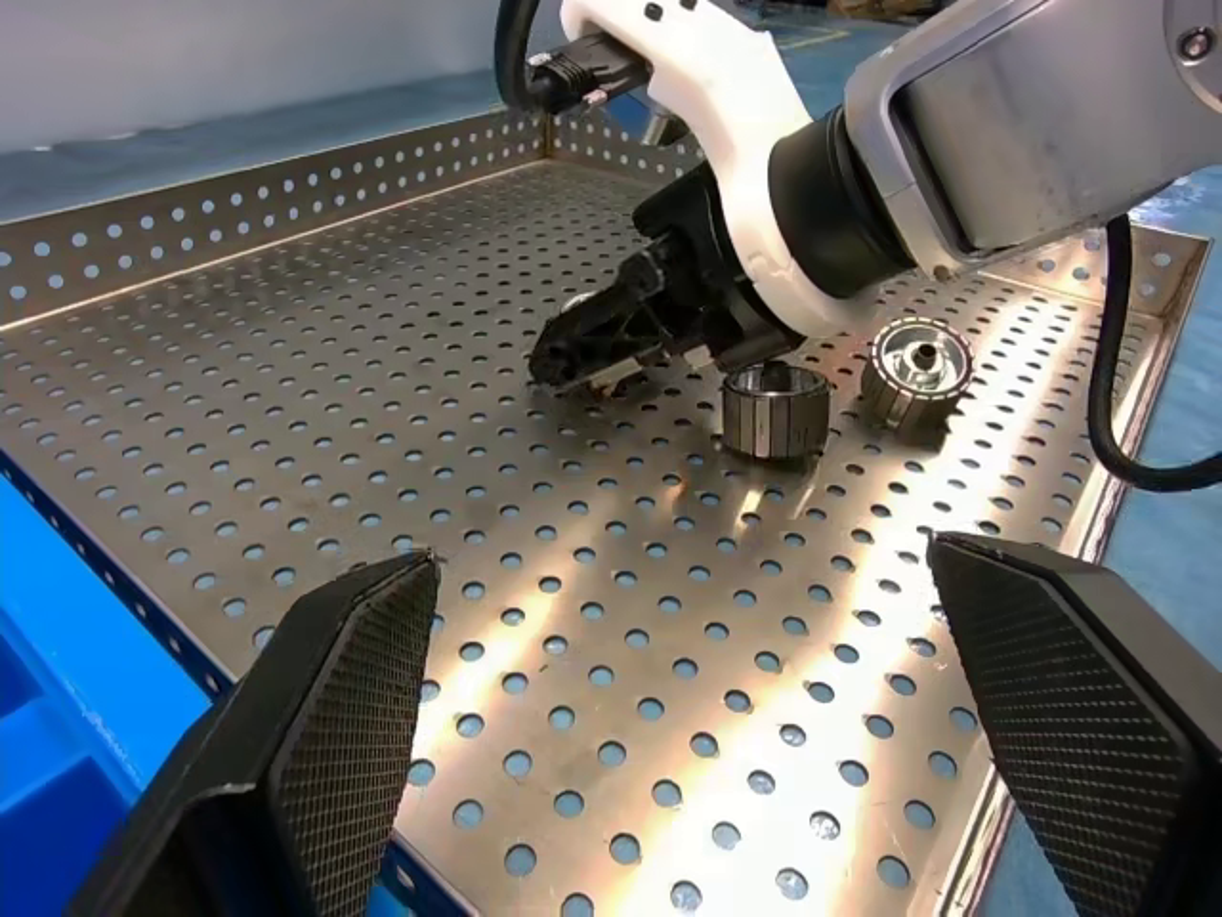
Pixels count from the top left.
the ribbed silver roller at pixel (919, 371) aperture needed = 0.04 m.
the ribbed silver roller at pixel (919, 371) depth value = 0.29 m.
